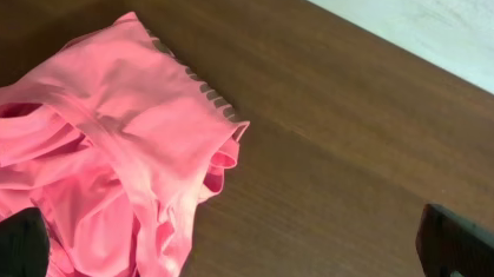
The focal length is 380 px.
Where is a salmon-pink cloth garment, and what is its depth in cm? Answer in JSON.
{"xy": [97, 143], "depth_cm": 30.8}
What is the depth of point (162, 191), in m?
0.317
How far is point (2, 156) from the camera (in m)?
0.294
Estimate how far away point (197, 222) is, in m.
0.365
